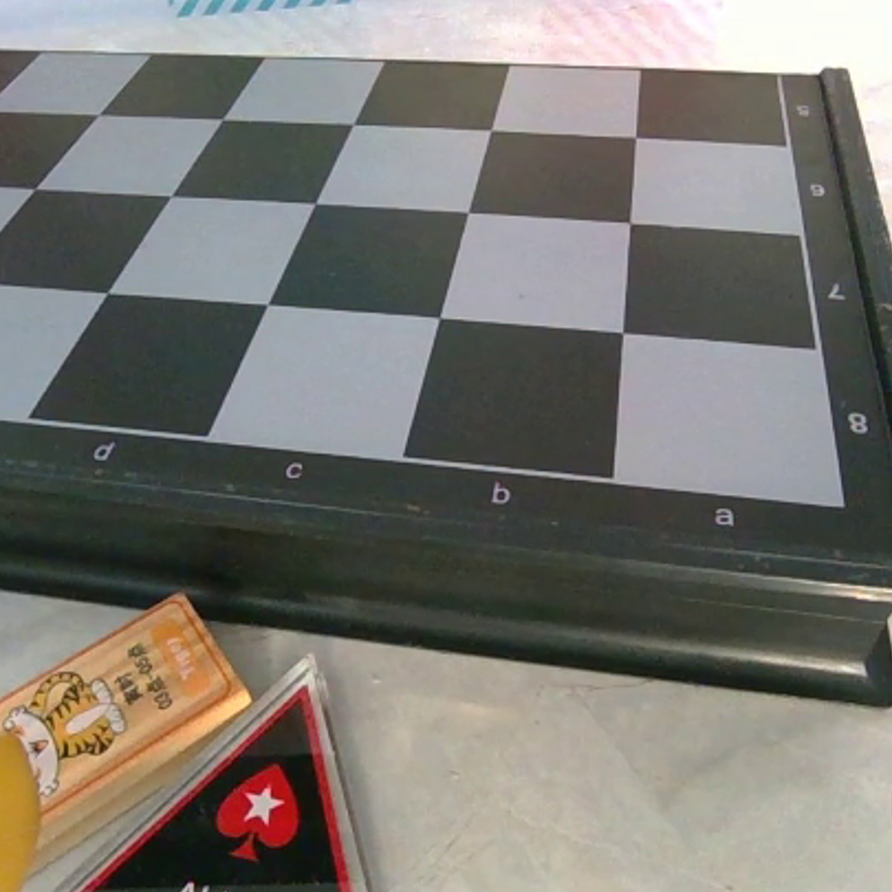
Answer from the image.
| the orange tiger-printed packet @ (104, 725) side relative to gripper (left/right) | left |
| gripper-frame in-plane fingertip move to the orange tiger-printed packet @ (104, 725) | 2.6 in left / 1.8 in down |
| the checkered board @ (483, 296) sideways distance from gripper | 0.2 in right |
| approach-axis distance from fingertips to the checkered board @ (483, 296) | 4.8 in |
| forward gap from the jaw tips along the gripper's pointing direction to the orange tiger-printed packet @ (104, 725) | 2.1 in |
